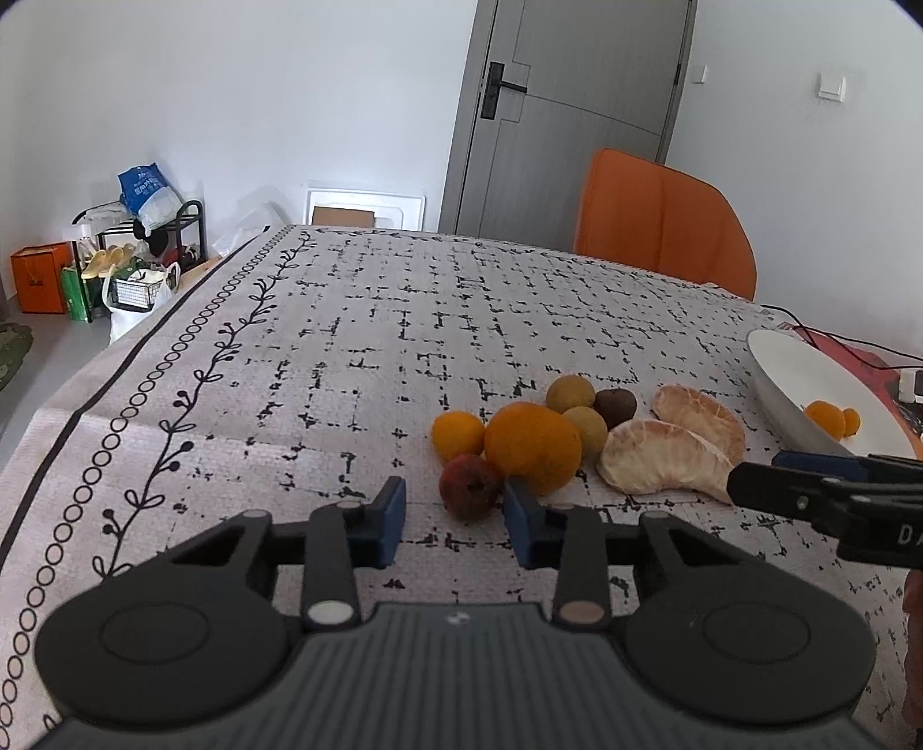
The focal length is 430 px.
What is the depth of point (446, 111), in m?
1.359
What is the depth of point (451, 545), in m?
0.155
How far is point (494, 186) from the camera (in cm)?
153.8
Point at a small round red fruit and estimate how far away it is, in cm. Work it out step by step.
Pixel: (469, 487)
Endpoints: (443, 468), (494, 507)
Size in the image = √((494 − 443)² + (507 − 468)²) = 64 px
Actual size ≈ 2.5 cm
Distance = focal length × actual size / size in the image = 430 × 2.5 / 64 = 16.8 cm
